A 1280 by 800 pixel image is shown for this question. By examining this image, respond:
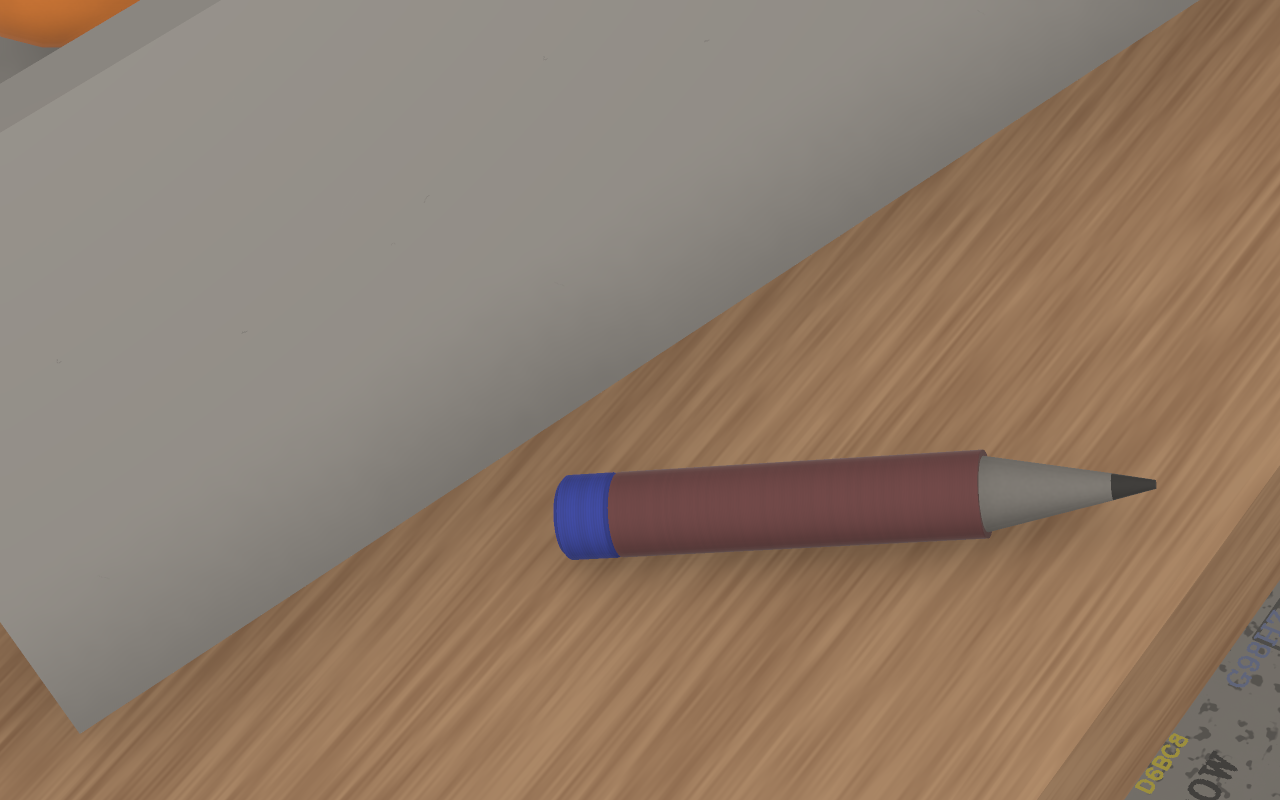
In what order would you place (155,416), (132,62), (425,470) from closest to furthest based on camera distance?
1. (132,62)
2. (155,416)
3. (425,470)

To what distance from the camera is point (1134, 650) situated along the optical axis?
449 mm

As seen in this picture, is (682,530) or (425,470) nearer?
(682,530)

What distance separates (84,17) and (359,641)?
18.5 centimetres

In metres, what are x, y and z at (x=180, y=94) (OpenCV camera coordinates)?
(-0.073, -0.049, 0.437)

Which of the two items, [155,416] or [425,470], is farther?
[425,470]

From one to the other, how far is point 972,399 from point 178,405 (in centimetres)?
14.2

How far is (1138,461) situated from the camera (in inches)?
18.69

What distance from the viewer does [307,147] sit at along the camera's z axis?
455 mm

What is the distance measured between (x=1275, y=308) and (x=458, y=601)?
0.156 m

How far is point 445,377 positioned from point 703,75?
7.2 cm

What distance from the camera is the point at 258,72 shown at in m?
0.442

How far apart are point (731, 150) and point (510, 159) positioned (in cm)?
4.8

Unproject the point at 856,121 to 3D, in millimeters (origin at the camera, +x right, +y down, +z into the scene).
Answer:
(41, -53, 519)

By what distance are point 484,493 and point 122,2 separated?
0.544 ft

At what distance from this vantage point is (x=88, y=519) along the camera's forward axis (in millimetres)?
473

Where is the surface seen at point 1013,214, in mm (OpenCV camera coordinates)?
(72, -36, 524)

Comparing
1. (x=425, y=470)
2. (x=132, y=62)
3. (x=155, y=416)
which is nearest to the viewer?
(x=132, y=62)

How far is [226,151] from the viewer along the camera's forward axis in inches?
17.60

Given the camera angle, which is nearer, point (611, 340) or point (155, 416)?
point (155, 416)

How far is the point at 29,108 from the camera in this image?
0.425 m

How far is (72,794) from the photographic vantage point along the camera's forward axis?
48.9cm

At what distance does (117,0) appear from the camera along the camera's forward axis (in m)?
0.605
